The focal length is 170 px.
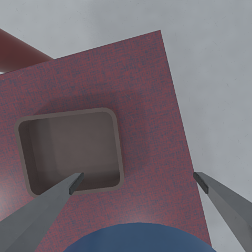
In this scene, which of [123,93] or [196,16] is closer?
[123,93]

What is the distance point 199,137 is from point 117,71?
2.835 feet

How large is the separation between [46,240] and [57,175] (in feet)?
0.506

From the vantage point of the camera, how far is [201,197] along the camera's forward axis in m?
1.082

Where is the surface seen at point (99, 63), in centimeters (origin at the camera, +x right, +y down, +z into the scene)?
(-5.1, -12.2, 33.6)

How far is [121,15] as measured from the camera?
969 mm

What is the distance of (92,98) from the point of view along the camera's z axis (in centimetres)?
34.5

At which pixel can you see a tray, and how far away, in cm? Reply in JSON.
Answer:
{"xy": [71, 150], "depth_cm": 35.7}

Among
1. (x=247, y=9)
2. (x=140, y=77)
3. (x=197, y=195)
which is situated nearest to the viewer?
(x=140, y=77)

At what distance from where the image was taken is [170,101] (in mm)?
338

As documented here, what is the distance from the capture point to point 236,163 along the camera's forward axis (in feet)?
3.422

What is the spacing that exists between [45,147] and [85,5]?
0.946m

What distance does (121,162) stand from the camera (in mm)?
323

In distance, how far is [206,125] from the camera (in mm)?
1023

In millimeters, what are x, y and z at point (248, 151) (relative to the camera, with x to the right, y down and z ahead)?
(776, 165, 1030)

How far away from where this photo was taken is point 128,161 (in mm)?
358

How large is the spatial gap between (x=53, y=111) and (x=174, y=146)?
0.255m

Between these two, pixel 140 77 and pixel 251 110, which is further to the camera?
pixel 251 110
